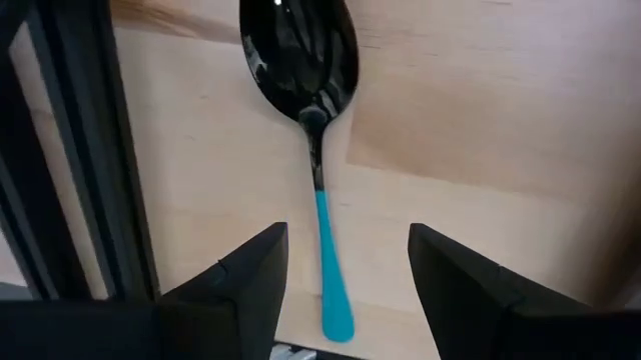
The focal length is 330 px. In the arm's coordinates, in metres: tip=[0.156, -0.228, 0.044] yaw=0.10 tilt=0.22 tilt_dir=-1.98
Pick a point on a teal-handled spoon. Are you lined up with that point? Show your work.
Teal-handled spoon: at (315, 150)
Where the gripper would land: (356, 167)
Offset right in the picture ≈ -0.018 m
Offset up in the picture ≈ 0.010 m
Picture right, in the arm's axes = (cos(yaw), sin(yaw)) = (cos(0.10), sin(0.10)) = (0.995, 0.100)
Picture up, in the arm's axes = (-sin(yaw), cos(yaw)) = (-0.100, 0.995)
Move = offset right × picture right + offset up × picture up = -0.018 × (0.995, 0.100) + 0.010 × (-0.100, 0.995) = (-0.019, 0.008) m
Target = tip + move = (0.156, -0.228) + (-0.019, 0.008) = (0.137, -0.220) m
Distance to move = √((-0.019)² + 0.008²) = 0.021 m
Lined up (within 0.02 m)? 0.021 ≥ 0.02, so no
